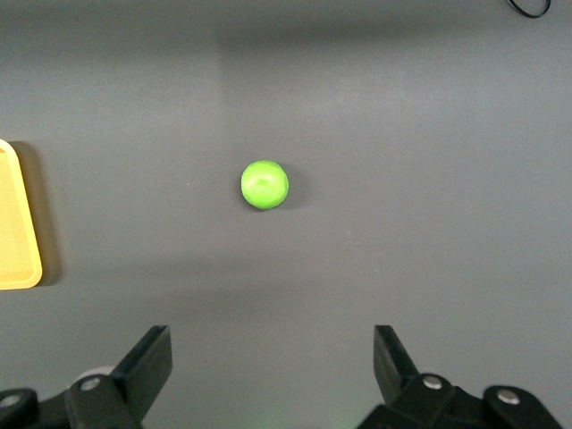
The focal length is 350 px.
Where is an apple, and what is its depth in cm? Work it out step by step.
Position in the image: (264, 186)
Opposite edges: (240, 185), (289, 185)
Size in the image = 289 − 240 = 49 px
True size ≈ 7.6 cm
Depth = focal length × true size ÷ size in the image = 350 × 7.6 ÷ 49 = 54.3 cm
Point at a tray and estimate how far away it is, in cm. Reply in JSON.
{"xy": [16, 227], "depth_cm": 62.2}
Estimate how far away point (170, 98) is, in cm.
57.6
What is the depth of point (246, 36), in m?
0.55
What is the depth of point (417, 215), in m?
0.60
